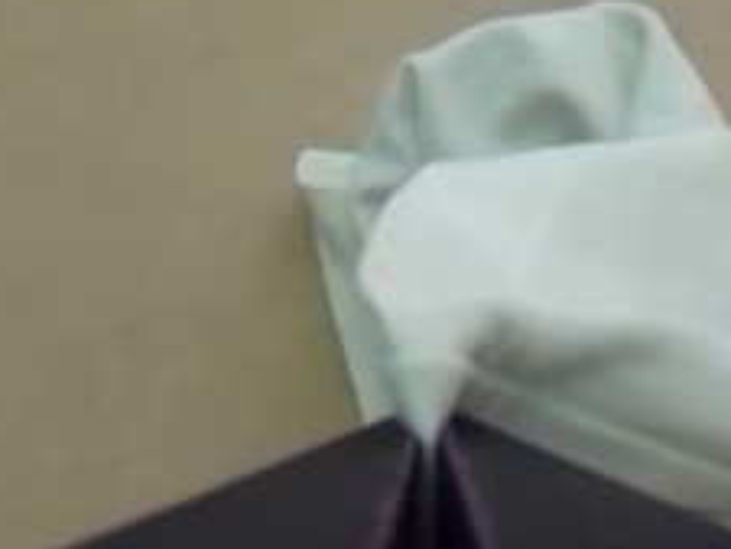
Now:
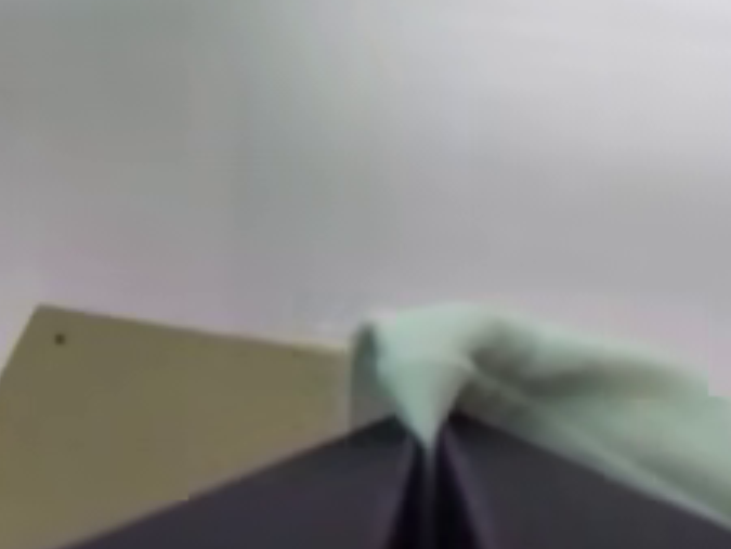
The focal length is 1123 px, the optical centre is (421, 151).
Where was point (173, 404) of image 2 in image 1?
out of view
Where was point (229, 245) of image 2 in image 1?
out of view
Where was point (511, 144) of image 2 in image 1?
out of view
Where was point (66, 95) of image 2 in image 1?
out of view
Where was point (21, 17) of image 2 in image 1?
out of view
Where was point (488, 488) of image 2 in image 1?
on the gripper
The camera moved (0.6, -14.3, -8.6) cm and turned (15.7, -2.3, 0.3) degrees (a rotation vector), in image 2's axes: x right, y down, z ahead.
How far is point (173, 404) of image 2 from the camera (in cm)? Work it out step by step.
Match in image 1: out of view, so can't triangulate
Estimated depth ≈ 58.6 cm
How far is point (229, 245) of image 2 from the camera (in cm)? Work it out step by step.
Match in image 1: out of view, so can't triangulate
Estimated depth ≈ 64.5 cm
